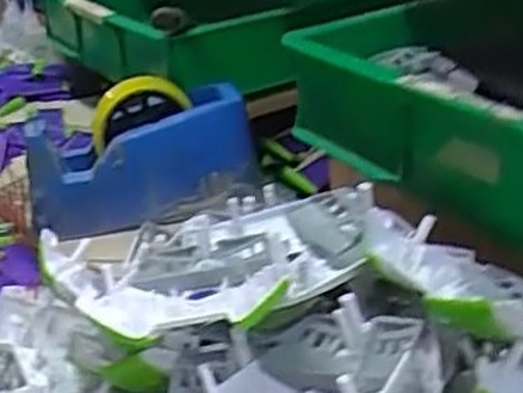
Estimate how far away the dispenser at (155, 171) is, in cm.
69.4
